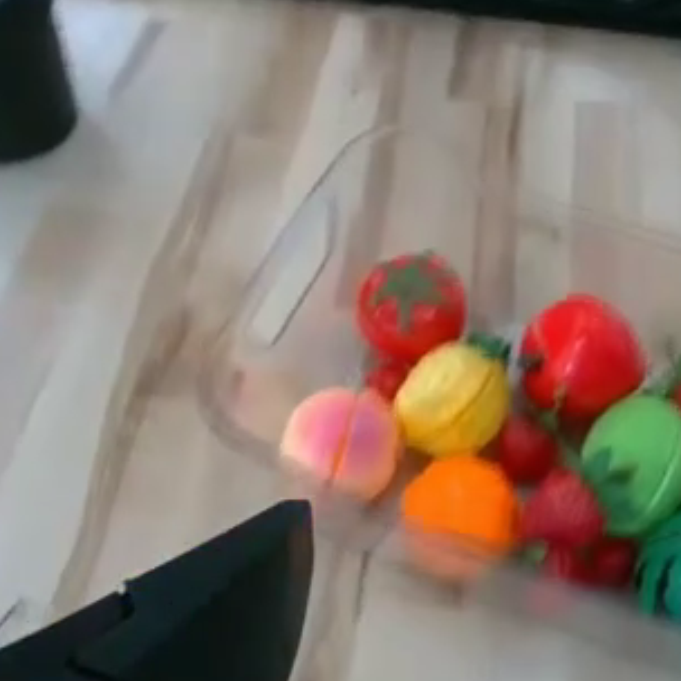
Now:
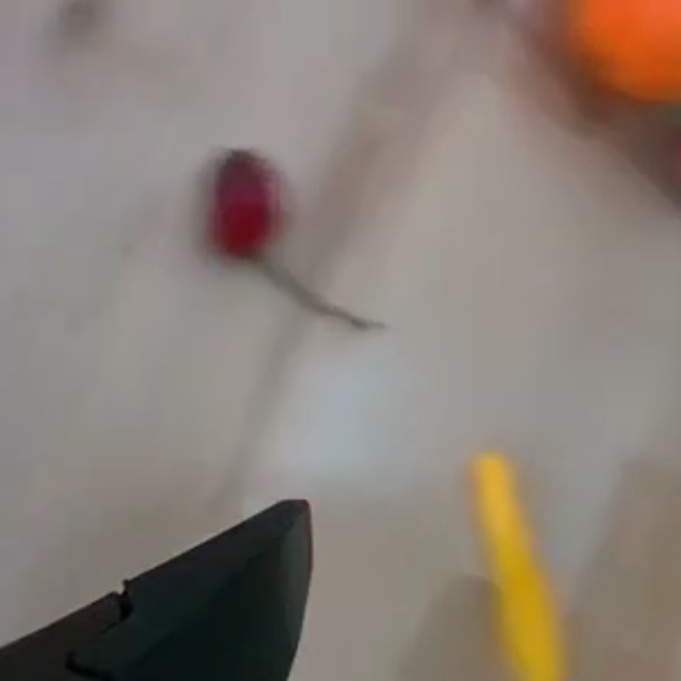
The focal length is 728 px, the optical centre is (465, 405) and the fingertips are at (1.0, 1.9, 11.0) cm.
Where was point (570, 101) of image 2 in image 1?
[435, 592]
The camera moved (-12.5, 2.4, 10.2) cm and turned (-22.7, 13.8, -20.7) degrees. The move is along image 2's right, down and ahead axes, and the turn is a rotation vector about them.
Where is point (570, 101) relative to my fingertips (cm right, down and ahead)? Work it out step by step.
Same point in image 1: (435, 592)
Lens distortion: small
Without the rotation = (435, 592) rotated by (22.7, -13.8, 20.7) degrees = (244, 249)
Parallax in x = 244 - 570 = -326 px
Pixels from centre = 244 - 465 = -221 px
Depth = (focal length · move right - pixels from centre · move ahead) / parallax = (728 · (-12.5) - (-221) · 10.2) / (-326) = (-9100 - (-2254.2)) / (-326) = -6845.8 / (-326) = 21.0 cm
Right of the camera = (x - centre x) · depth / focal length = (570 - 465) · 21.0 / 728 = 3.0 cm
Down from the camera = (y - centre y) · depth / focal length = (101 - 405) · 21.0 / 728 = -8.8 cm
Offset = (right, down, depth) - fingertips = (3.0, -8.8, 21.0) - (1.0, 1.9, 11.0) = (2.0, -10.7, 10.0) cm
Between the fingers? no
